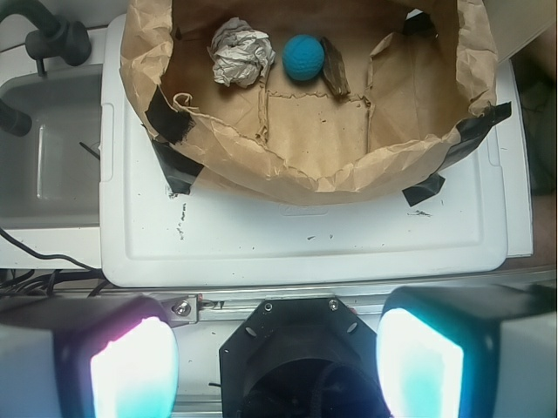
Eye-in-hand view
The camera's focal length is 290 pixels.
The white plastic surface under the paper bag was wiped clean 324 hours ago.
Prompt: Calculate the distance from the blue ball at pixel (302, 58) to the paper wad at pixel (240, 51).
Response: 5.8 centimeters

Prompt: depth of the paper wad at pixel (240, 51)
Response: 25.8 centimeters

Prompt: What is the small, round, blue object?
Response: A ball

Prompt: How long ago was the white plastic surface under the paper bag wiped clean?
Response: It was wiped clean 324 hours ago.

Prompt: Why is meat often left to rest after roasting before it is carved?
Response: Resting helps the meat hold on to its juices when it is cut.

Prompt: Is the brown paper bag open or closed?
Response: Open

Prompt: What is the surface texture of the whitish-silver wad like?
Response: Crumpled and wrinkled

